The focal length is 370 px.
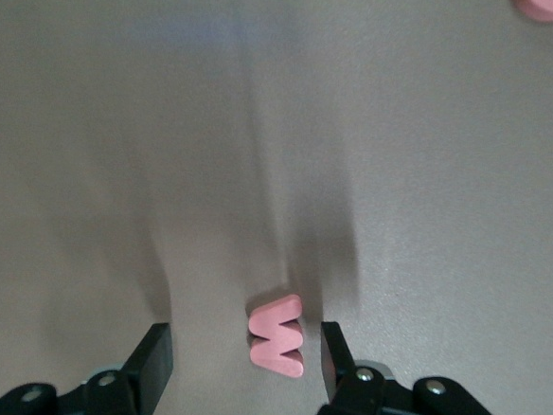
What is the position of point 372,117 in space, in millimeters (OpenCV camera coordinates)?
(42, -40, 162)

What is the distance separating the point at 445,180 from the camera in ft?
0.54

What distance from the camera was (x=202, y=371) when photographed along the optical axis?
0.17 m

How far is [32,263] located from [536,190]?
23.4cm

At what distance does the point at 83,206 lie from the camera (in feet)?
0.55

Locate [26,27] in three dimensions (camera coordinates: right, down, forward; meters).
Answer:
(-0.113, -0.082, 0.161)

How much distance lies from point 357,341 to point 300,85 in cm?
12.0

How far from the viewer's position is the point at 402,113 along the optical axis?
0.16m

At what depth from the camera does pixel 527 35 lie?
157mm

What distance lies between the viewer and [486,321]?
0.17m

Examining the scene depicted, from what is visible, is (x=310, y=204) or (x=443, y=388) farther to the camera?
(x=310, y=204)

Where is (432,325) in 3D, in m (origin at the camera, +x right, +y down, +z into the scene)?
(0.072, 0.054, 0.170)

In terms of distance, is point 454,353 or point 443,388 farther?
point 454,353

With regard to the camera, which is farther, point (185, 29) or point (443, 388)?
point (185, 29)

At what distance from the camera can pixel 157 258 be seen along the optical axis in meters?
0.17

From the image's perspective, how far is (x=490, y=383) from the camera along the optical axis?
0.565ft

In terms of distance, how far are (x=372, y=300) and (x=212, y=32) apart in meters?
0.14

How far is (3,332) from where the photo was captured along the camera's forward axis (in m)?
0.17

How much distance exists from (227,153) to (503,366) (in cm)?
16.0

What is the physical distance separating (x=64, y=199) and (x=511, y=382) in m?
0.23
